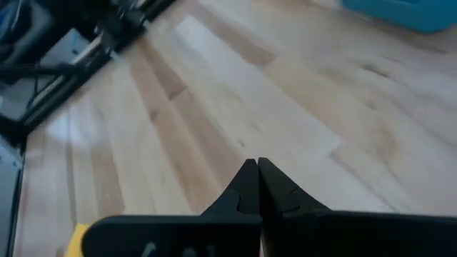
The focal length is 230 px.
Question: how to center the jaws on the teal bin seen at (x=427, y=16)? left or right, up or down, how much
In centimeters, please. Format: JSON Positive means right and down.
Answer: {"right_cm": 17.7, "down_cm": -8.0}

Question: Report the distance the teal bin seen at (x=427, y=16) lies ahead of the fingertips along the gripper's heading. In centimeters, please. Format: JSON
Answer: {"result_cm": 15.1}

